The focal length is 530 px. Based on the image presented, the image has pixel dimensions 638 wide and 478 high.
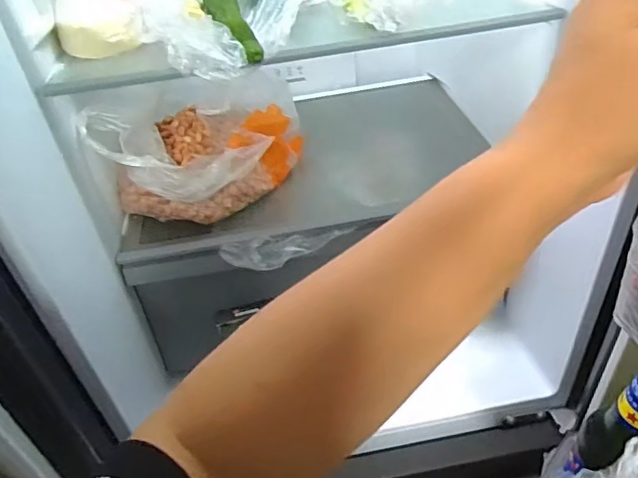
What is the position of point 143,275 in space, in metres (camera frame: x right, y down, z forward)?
(-0.220, 0.046, 0.662)

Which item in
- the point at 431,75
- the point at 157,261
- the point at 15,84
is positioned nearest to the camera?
the point at 15,84

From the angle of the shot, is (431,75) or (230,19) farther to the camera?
(431,75)

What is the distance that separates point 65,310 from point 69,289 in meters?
0.02

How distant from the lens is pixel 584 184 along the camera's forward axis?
20.6 centimetres

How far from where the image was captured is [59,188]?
19.93 inches

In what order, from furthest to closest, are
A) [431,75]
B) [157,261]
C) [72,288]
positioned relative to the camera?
[431,75]
[157,261]
[72,288]

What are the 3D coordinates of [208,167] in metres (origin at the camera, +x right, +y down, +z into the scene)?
(-0.127, -0.081, 0.607)

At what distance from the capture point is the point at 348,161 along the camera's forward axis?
2.677ft

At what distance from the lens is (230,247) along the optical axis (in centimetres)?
60.2

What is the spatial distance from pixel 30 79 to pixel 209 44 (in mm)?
171

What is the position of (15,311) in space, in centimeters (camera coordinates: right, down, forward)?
(-24.2, 5.8, 42.2)

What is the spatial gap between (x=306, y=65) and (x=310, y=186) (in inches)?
10.38

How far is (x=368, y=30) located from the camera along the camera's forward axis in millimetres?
499

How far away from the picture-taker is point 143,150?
605 millimetres

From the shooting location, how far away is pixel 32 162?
1.534ft

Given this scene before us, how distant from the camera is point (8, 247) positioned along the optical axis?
0.42 m

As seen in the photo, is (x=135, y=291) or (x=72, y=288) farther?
(x=135, y=291)

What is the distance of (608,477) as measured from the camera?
1.187ft

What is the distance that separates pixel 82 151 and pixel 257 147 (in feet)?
0.63

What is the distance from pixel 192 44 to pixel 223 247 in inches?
9.08

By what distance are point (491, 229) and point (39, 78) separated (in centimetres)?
46.7

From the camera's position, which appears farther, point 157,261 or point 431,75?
point 431,75
